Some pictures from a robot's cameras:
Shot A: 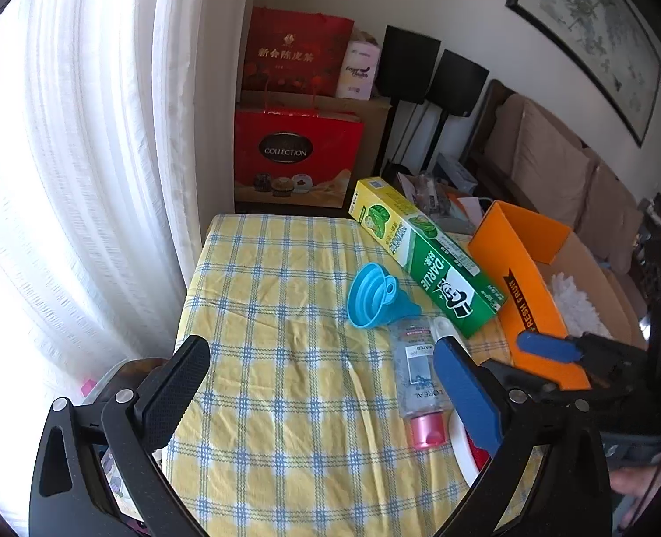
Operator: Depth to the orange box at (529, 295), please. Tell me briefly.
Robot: Looks like 24.8 cm.
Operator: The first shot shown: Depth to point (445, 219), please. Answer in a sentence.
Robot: I'd estimate 66.4 cm.
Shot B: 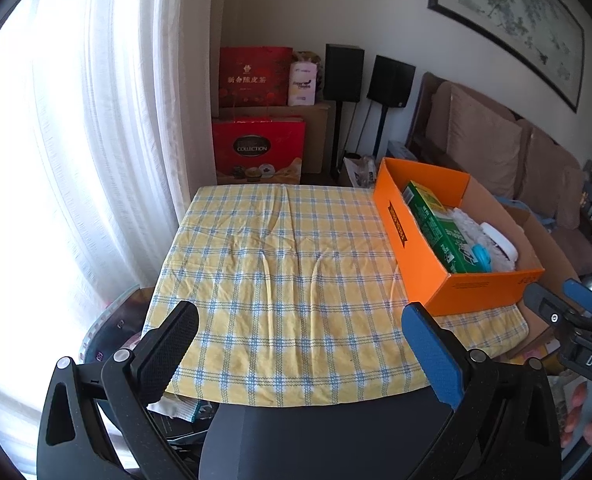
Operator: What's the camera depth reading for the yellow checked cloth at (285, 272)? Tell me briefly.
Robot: Approximately 34.0 cm.
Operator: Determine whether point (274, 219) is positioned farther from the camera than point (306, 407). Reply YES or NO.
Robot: YES
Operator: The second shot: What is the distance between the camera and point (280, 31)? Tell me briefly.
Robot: 76.7 cm or so.
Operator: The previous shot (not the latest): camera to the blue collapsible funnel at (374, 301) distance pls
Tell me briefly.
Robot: Close to 25.7 cm.
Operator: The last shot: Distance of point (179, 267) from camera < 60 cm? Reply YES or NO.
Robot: YES
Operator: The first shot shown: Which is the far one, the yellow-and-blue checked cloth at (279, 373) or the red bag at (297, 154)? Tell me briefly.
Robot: Probably the red bag.
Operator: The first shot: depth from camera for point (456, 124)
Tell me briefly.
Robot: Close to 96.2 cm.
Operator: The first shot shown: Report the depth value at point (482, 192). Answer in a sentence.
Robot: Point (482, 192) sits about 87.5 cm away.
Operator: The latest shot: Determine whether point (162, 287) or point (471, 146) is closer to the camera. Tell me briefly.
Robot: Point (162, 287), by the look of it.
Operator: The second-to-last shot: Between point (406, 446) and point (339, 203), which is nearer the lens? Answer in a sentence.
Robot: I'd say point (406, 446).
